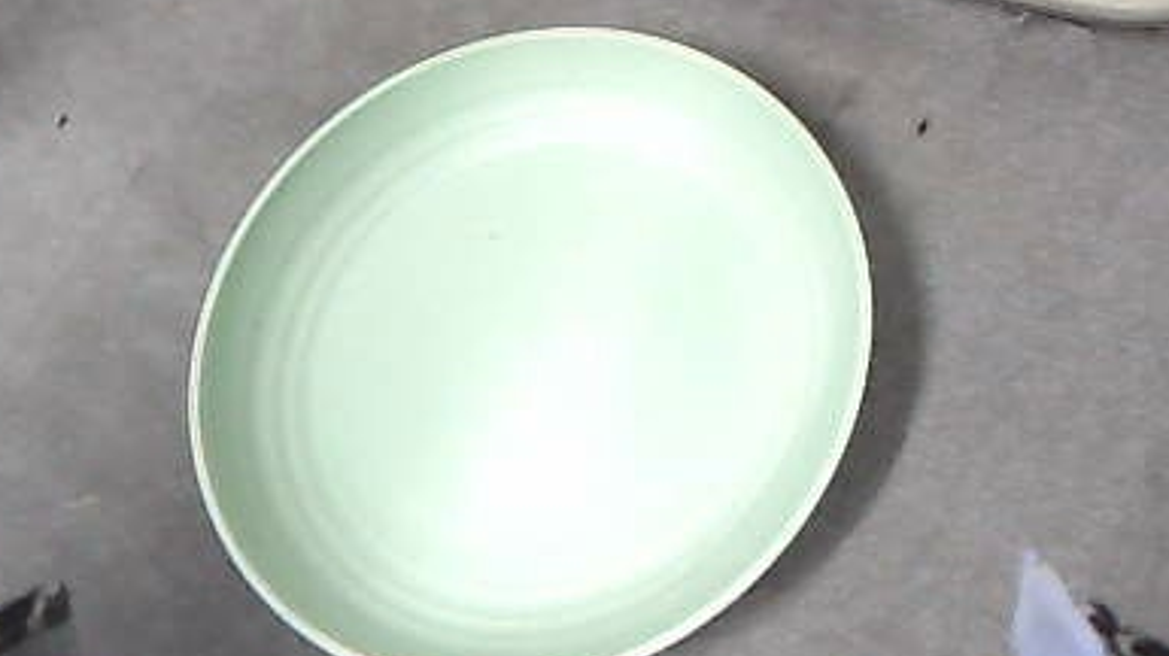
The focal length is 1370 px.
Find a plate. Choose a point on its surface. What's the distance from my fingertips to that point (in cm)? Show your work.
Where the fingertips would meet: at (560, 621), depth ≈ 13.4 cm
Plate: at (532, 359), depth ≈ 39.5 cm
Ahead = object depth − fingertip depth = 39.5 − 13.4 = 26.1 cm
Right of the fingertips ≈ -0.8 cm
Down from the fingertips ≈ -2.5 cm
Straight-line distance = √(ahead² + right² + down²) = √(26.1² + (-0.8)² + (-2.5)²) = 26.2 cm
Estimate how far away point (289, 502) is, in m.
0.395
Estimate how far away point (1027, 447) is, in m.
0.354
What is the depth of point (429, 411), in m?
0.399
